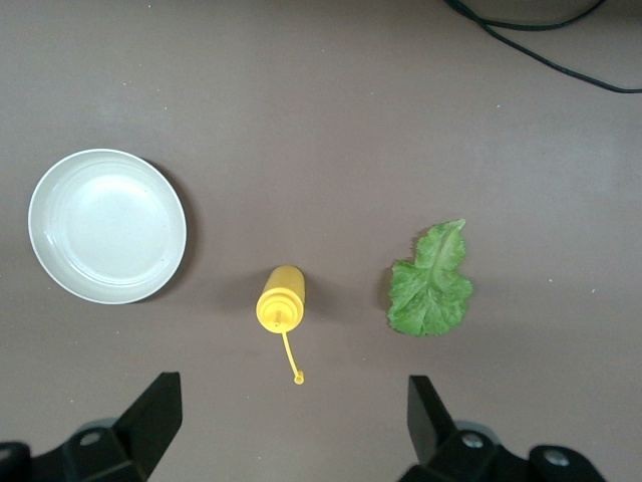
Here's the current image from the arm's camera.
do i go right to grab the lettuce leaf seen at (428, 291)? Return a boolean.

true

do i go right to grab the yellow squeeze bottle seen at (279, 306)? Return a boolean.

false

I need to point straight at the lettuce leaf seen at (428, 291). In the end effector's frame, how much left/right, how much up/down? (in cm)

In the end effector's frame, pointing the fingers straight at the lettuce leaf seen at (428, 291) calls for a shift of 15.7 centimetres to the right and 4.9 centimetres down.

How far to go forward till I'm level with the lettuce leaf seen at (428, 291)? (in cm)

Roughly 35.8 centimetres ahead of the tips.

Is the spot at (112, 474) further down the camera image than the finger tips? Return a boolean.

True.

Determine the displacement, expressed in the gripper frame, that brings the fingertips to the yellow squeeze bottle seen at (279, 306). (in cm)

Move the gripper 3.0 centimetres to the left, 2.8 centimetres down and 21.5 centimetres forward.

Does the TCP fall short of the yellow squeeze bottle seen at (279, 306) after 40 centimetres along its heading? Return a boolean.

false

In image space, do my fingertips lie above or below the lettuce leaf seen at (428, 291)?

In the picture, the fingertips are below the lettuce leaf seen at (428, 291).

